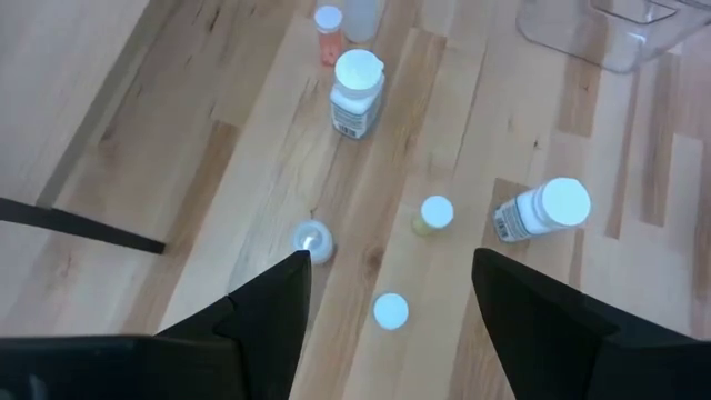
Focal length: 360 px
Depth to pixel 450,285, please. 34.1 cm
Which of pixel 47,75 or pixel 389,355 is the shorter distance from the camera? pixel 47,75
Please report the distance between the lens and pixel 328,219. 35.1 cm
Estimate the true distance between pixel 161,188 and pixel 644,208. 48.9 cm
